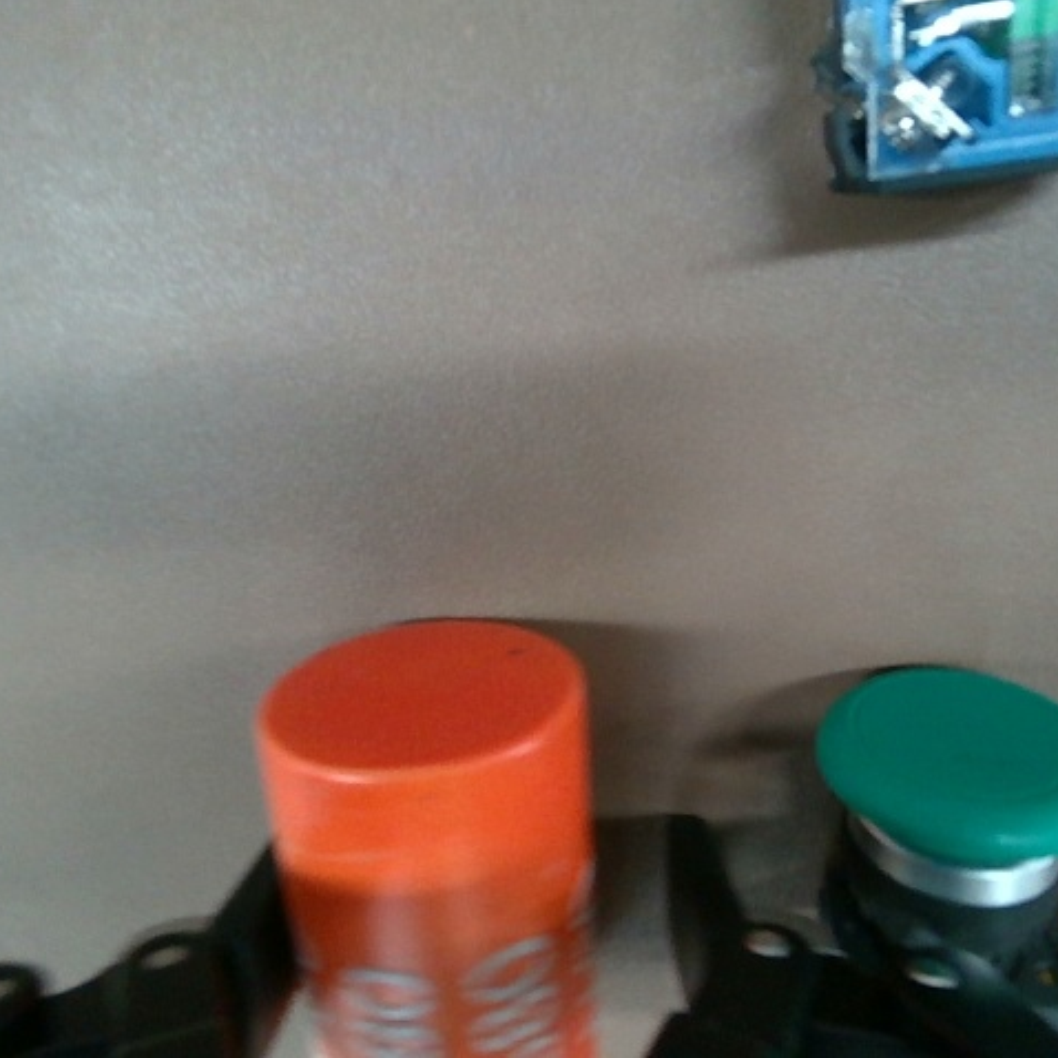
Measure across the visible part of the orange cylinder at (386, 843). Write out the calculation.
Real size ~ 4.2 cm
Opposite edges: (275, 848), (589, 835)
Size in the image = sqrt((589 - 275)**2 + (848 - 835)**2) = 314 px
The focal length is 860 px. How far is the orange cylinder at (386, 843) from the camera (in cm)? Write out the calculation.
Depth = focal length * real size / size in the image = 860 * 4.2 / 314 = 11.5 cm
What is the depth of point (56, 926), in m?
0.18
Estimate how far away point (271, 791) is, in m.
0.11
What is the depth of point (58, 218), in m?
0.13
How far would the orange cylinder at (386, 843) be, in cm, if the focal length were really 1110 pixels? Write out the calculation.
Depth = focal length * real size / size in the image = 1110 * 4.2 / 314 = 14.8 cm
